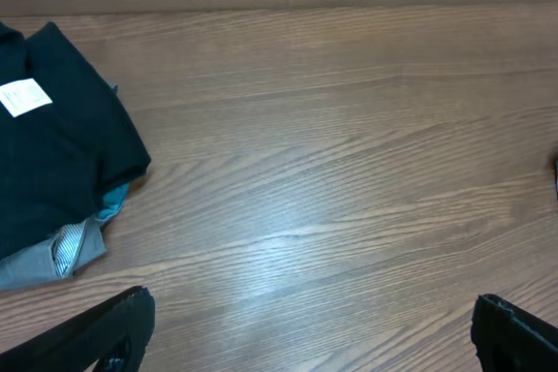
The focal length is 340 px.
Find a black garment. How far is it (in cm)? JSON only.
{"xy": [64, 151], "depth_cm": 30.1}
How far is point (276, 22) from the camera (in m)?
0.562
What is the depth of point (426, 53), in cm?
62.4
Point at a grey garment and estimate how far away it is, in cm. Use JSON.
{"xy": [47, 262], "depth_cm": 30.9}
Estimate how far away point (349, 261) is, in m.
0.462
